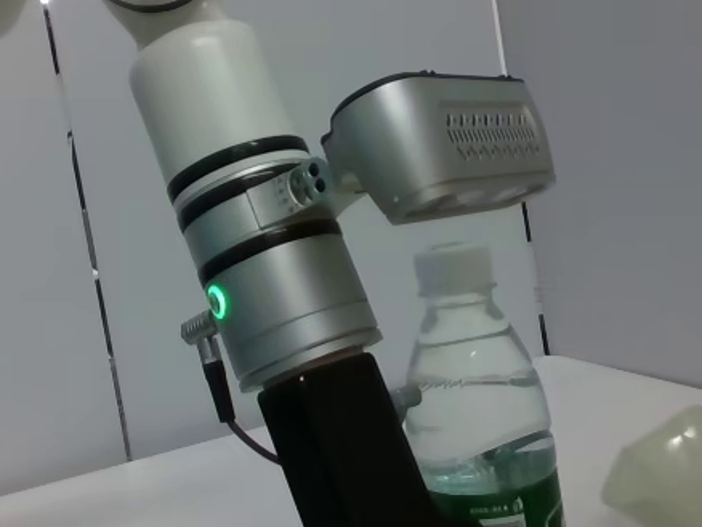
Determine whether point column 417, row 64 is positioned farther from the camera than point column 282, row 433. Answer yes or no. yes
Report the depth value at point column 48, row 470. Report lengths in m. 0.812 m
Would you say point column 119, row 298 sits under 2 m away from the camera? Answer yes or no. yes
